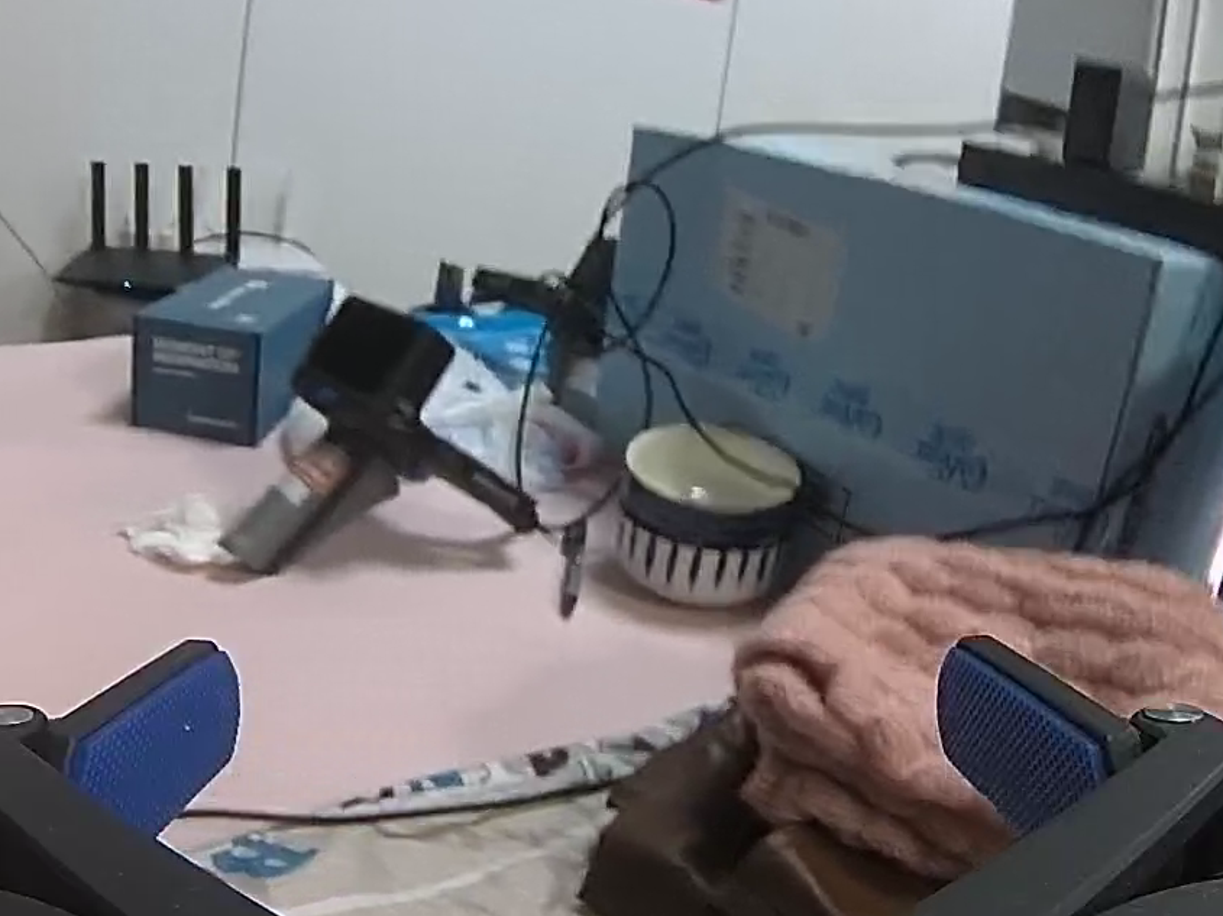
Q: Before I do anything, I need to know how wide the bowl is. Report lengths in meters.
A: I'd put it at 0.105 m.
Q: what depth is the fuzzy pink sweater at
Report lengths in meters.
A: Around 0.357 m.
Q: Tell me how far it is between the fuzzy pink sweater located at (832, 679) and the pink sheet located at (414, 646). Report lengths in meters.
A: About 0.280 m.
